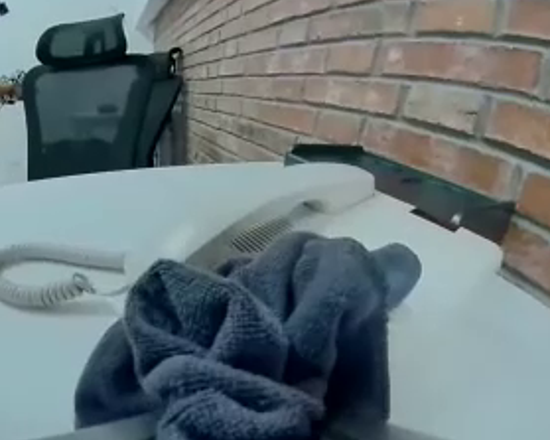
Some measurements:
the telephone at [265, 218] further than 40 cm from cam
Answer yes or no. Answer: no
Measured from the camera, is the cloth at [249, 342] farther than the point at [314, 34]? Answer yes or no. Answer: no
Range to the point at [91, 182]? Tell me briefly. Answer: 44.8 cm from the camera.
